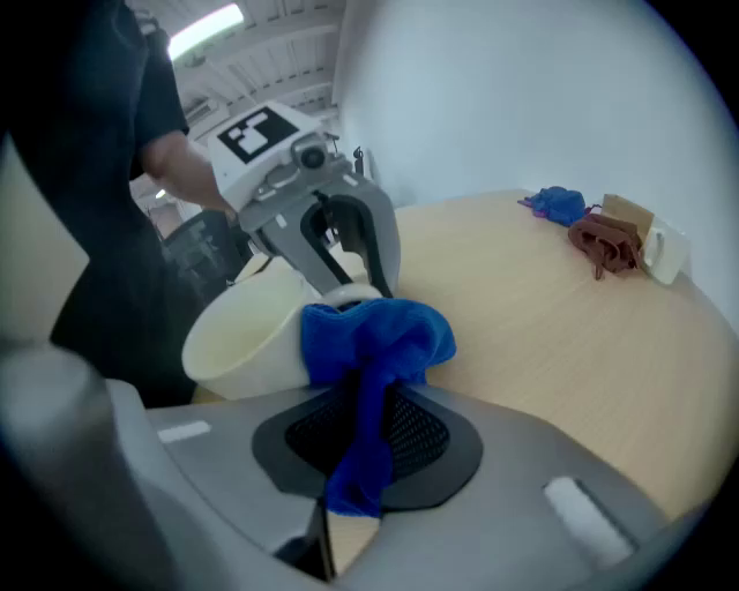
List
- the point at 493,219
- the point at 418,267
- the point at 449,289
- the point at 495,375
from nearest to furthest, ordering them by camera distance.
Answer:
the point at 495,375 → the point at 449,289 → the point at 418,267 → the point at 493,219

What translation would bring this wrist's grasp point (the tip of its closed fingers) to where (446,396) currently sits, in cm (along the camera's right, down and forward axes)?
(4.5, -0.1, -3.1)

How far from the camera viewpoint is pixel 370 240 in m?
0.107

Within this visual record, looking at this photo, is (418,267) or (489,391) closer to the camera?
(489,391)

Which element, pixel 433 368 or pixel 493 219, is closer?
pixel 433 368

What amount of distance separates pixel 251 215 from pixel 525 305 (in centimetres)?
26.2

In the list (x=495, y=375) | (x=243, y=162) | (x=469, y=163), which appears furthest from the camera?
(x=469, y=163)

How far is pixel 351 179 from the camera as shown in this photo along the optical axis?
0.117m

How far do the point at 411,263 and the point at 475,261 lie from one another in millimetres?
88

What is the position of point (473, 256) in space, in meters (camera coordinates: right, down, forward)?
(0.146, -0.050, 0.223)

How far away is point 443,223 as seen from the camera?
0.323m

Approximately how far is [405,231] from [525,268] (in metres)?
0.211

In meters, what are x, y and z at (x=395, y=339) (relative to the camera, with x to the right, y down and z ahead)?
(0.015, 0.028, 0.101)

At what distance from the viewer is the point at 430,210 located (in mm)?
394

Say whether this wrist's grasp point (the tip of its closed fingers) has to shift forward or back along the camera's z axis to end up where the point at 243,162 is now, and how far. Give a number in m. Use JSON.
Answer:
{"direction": "back", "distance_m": 0.021}

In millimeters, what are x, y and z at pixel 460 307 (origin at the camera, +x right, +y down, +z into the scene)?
(90, 15, 164)

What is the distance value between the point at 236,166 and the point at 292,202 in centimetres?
4.9

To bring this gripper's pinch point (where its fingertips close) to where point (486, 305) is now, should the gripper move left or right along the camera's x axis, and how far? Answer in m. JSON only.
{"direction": "right", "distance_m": 0.125}

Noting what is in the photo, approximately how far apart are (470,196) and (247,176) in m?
0.568

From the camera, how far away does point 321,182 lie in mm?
114

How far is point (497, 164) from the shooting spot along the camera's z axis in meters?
0.585

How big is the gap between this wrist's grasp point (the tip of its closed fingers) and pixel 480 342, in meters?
0.104

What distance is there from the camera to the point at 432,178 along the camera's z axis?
1.123 meters

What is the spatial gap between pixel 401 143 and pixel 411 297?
176.1 centimetres

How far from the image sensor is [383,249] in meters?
0.106

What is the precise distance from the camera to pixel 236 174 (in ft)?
0.286
